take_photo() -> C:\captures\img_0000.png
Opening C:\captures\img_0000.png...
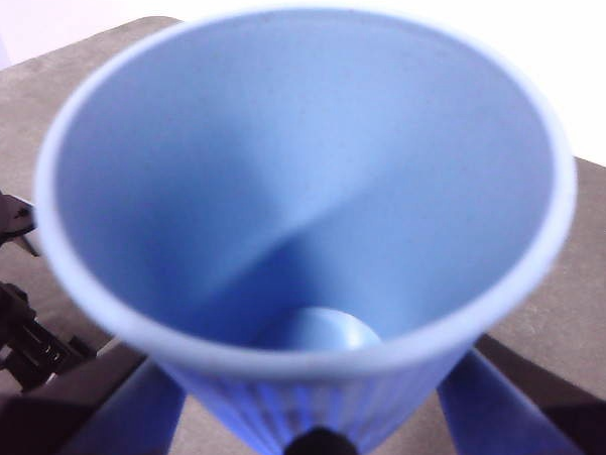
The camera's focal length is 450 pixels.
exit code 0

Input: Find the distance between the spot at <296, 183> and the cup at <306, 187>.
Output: 0.3 cm.
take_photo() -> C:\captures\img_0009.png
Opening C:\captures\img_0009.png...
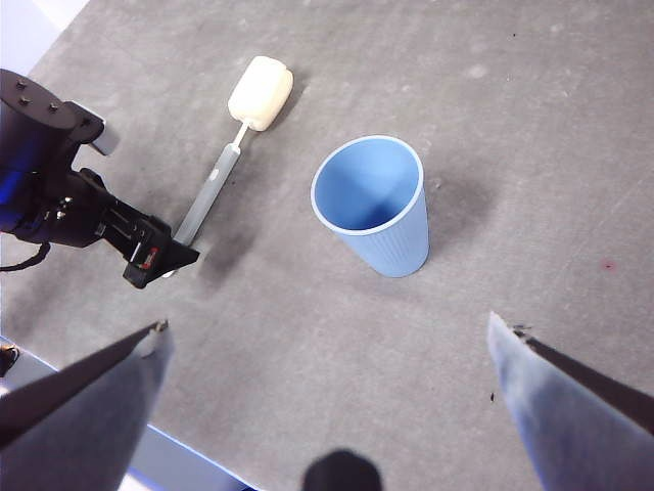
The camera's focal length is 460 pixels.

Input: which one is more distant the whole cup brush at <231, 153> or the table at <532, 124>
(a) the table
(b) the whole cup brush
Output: b
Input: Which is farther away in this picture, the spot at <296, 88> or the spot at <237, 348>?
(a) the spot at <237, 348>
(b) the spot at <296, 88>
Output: b
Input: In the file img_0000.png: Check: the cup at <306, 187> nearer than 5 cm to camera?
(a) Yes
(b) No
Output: b
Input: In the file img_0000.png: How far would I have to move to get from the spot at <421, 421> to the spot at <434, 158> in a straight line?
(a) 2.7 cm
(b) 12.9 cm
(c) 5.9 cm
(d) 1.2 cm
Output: c
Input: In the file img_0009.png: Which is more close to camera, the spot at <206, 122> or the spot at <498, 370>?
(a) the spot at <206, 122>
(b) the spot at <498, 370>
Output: b
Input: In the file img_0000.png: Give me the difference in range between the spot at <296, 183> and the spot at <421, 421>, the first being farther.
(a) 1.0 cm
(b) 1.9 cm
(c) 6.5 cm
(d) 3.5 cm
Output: c
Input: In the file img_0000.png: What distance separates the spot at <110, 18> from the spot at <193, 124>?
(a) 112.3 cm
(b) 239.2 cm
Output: a
